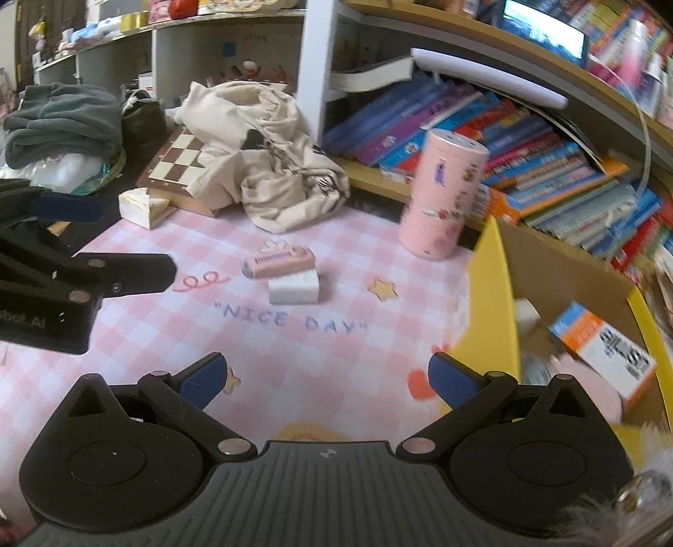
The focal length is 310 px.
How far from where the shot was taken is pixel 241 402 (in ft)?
0.791

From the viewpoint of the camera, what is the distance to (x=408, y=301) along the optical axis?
0.355 metres

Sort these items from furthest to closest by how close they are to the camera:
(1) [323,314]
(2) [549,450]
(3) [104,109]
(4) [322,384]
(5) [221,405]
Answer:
(3) [104,109]
(1) [323,314]
(4) [322,384]
(5) [221,405]
(2) [549,450]

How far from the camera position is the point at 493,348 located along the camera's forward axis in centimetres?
19.2

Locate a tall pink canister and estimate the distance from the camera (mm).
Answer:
[442, 194], 355 mm

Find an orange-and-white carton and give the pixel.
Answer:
(605, 349)

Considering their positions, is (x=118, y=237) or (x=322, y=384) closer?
(x=322, y=384)

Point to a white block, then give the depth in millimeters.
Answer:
(292, 287), 315 millimeters

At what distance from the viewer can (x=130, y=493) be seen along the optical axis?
3.7 centimetres

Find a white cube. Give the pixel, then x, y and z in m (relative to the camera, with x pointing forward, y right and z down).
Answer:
(525,312), at (0.300, 0.224, 0.036)

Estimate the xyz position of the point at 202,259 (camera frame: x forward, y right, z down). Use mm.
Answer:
(362, -151, -25)

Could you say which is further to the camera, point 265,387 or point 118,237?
point 118,237

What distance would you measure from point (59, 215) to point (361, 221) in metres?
0.395

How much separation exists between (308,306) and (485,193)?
334 millimetres

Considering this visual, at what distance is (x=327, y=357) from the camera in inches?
11.28

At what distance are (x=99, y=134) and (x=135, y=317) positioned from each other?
312mm

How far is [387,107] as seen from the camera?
458 millimetres

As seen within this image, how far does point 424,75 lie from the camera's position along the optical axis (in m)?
0.406

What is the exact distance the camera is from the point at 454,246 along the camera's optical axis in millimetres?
448

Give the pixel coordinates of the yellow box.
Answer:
(496, 303)

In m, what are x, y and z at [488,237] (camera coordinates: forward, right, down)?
(0.286, 0.164, -0.043)

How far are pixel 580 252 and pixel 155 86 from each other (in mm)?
951
